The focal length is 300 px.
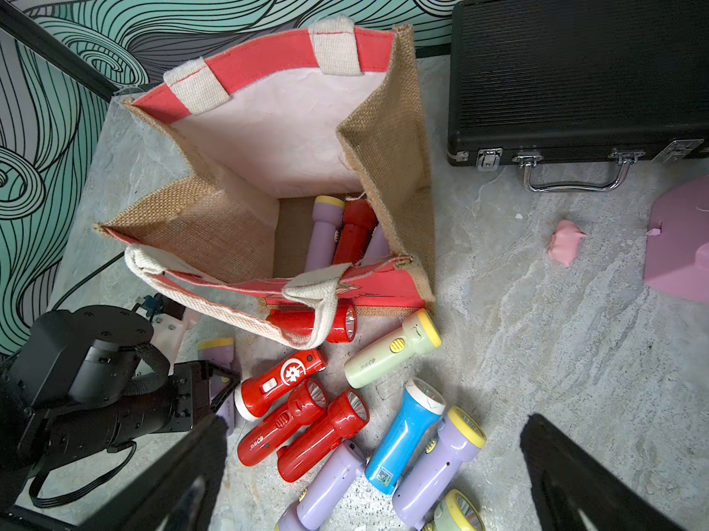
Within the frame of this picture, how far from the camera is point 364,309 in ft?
1.32

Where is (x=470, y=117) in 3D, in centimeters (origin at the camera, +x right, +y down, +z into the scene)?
(14.4, -17.0, 36.1)

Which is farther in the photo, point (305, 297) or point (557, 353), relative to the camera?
point (557, 353)

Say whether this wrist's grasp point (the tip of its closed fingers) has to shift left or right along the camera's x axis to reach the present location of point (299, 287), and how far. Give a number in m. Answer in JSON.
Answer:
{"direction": "left", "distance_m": 0.038}

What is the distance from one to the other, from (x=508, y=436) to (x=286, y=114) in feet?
1.33

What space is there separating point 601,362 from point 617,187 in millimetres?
201

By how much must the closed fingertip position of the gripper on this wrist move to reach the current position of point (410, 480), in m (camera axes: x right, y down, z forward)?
(0.057, 0.170, 0.231)

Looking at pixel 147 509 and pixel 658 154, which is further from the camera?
pixel 658 154

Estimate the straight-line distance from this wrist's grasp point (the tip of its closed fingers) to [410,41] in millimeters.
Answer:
225

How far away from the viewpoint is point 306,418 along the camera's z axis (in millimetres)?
368

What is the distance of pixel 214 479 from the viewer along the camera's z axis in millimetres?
94

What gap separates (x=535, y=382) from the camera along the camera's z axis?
13.27 inches

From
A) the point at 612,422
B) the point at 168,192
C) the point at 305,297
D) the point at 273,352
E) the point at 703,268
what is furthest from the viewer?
the point at 273,352

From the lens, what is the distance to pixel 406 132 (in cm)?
27.4

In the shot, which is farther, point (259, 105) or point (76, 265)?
point (76, 265)

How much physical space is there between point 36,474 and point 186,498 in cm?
26.4

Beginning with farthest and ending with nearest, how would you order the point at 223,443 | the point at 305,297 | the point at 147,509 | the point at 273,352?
the point at 273,352, the point at 305,297, the point at 223,443, the point at 147,509

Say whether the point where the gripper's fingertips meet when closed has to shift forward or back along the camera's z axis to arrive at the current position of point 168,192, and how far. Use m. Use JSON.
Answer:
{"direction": "forward", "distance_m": 0.151}

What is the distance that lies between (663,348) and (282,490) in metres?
0.47

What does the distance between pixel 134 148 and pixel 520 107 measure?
669mm

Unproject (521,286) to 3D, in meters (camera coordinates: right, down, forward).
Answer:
(0.207, 0.025, 0.362)

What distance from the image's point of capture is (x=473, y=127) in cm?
35.7

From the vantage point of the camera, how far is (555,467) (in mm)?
78

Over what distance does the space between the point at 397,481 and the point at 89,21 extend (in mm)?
834

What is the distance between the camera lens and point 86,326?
0.813ft

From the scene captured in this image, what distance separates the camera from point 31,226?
581 millimetres

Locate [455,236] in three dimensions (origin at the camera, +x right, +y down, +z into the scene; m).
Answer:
(0.137, -0.037, 0.396)
